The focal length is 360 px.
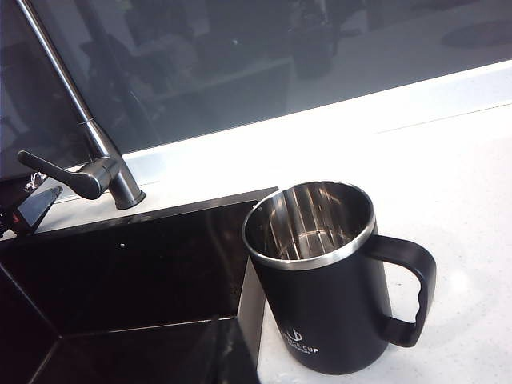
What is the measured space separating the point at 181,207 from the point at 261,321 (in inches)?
9.29

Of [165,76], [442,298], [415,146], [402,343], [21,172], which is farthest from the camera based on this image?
[21,172]

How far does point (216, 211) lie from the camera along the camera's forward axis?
1.579 ft

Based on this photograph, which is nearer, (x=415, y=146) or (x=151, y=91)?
(x=415, y=146)

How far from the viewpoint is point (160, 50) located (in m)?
0.537

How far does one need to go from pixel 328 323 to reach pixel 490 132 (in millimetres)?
381

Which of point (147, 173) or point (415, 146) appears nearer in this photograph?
point (415, 146)

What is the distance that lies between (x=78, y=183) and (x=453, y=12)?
542mm

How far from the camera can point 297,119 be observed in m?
0.550

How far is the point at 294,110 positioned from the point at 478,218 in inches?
12.11

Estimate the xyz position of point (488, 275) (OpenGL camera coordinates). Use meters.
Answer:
(0.178, -0.066, -0.285)

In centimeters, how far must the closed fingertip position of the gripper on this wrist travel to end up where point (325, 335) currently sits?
14.7

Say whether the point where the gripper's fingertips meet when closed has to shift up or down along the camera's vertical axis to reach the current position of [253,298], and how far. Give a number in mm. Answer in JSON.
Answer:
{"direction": "down", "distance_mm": 60}

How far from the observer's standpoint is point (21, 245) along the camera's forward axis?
1.699 feet

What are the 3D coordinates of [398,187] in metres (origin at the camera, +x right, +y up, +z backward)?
(0.157, 0.004, -0.418)

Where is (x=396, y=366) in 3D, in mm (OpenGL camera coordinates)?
(91, -118, -245)

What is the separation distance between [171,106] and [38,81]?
0.689 feet

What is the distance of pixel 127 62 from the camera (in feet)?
1.805

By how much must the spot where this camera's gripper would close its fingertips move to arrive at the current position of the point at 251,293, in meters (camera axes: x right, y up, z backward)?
(0.001, -0.057, -0.239)

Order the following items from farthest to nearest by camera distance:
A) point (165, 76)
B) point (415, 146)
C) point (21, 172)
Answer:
point (21, 172) > point (165, 76) > point (415, 146)

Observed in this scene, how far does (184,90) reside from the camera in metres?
0.564

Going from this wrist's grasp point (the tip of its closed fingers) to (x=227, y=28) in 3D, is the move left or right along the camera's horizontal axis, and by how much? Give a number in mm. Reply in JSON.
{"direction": "left", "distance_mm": 37}

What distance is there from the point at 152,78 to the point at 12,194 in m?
0.258

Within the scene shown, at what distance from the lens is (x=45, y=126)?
0.615 meters

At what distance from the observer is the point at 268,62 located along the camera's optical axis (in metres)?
0.530

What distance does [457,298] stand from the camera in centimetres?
27.6

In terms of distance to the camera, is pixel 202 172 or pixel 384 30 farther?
pixel 202 172
